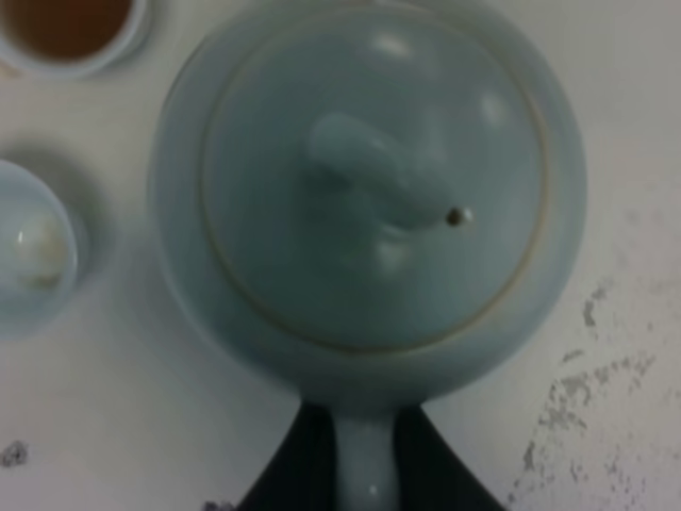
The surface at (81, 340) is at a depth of 246 millimetres.
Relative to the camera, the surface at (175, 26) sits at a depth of 229 millimetres.
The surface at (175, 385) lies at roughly 245 millimetres from the camera.
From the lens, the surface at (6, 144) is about 240 millimetres away.
